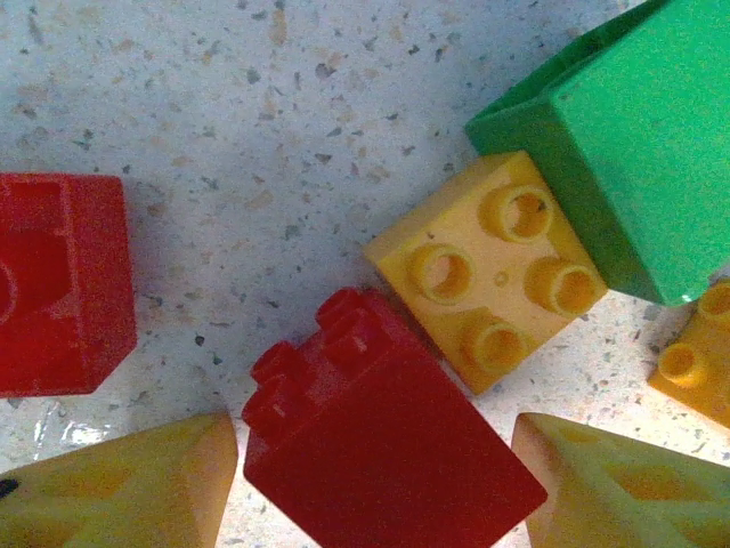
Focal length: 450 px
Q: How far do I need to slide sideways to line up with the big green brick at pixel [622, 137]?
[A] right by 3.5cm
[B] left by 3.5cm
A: [A] right by 3.5cm
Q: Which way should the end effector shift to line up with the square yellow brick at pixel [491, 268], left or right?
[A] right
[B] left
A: [A] right
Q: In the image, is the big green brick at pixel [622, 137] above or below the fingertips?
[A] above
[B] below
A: [A] above
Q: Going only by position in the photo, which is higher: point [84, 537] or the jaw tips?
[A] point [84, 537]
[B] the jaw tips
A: [B] the jaw tips
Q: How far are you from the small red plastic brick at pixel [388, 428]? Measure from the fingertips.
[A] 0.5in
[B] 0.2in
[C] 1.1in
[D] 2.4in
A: [C] 1.1in
